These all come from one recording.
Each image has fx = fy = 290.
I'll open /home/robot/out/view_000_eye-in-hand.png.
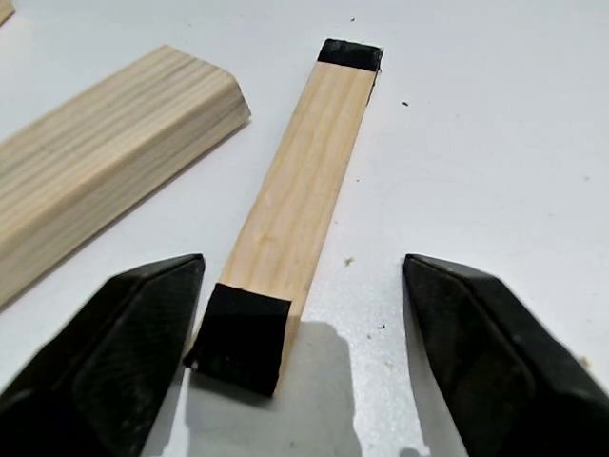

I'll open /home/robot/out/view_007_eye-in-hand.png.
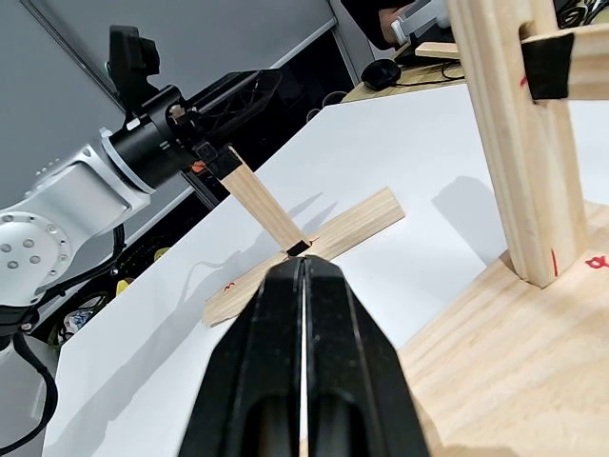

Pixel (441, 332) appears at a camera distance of 16.5 cm.
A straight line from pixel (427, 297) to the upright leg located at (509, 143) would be 11.9 cm long.
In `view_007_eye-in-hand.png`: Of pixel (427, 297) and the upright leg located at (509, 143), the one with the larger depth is pixel (427, 297).
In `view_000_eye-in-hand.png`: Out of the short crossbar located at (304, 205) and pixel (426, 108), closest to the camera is the short crossbar located at (304, 205).
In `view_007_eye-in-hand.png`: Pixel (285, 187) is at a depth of 46.7 cm.
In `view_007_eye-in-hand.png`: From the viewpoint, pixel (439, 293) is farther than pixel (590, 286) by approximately 6.6 cm.
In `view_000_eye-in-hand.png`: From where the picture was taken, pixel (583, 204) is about 11.3 cm away.
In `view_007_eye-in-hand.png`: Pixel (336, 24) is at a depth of 143.7 cm.
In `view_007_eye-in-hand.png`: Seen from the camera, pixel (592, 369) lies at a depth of 12.1 cm.
